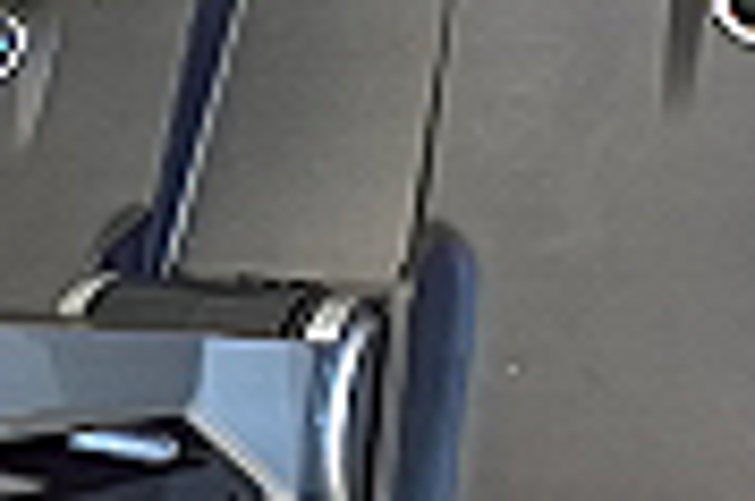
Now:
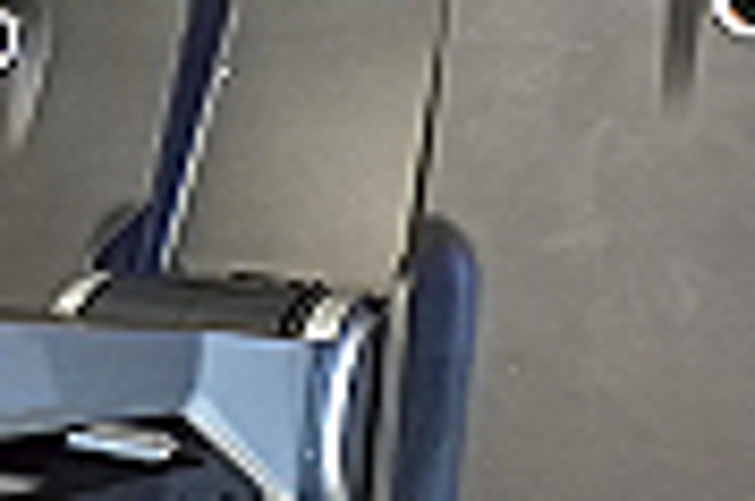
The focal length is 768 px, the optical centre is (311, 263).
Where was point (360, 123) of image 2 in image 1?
[363, 126]
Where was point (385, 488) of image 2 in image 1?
[385, 489]
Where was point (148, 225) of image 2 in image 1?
[154, 226]
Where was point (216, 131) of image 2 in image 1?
[219, 136]
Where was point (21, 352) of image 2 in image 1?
[24, 353]
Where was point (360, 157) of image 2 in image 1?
[363, 160]
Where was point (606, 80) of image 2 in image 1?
[608, 84]
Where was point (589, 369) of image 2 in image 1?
[589, 371]
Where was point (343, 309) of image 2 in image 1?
[343, 314]
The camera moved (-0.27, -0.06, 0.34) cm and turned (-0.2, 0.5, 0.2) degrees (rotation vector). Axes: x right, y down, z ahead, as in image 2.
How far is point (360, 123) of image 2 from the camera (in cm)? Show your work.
In image 1: (363, 126)
Lens distortion: small
Without the rotation = (363, 126) rotated by (0.2, -0.5, -0.2) degrees = (356, 123)
Parallax in x = 356 - 360 = -4 px, too small to triangulate
Depth: about 51.9 cm
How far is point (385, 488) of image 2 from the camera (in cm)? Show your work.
In image 1: (385, 489)
Lens distortion: small
Without the rotation = (385, 489) rotated by (0.2, -0.5, -0.2) degrees = (379, 486)
Parallax in x = 379 - 385 = -6 px, too small to triangulate
Depth: about 37.7 cm
